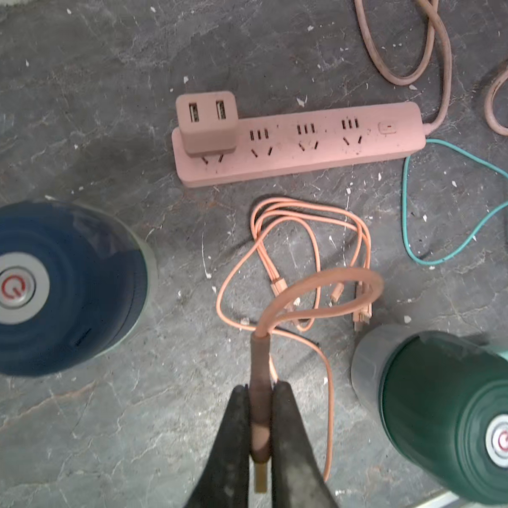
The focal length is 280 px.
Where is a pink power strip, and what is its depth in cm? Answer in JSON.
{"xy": [292, 143], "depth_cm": 24.5}
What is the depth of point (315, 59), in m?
0.287
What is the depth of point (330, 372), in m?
0.259
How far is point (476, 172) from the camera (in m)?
0.305
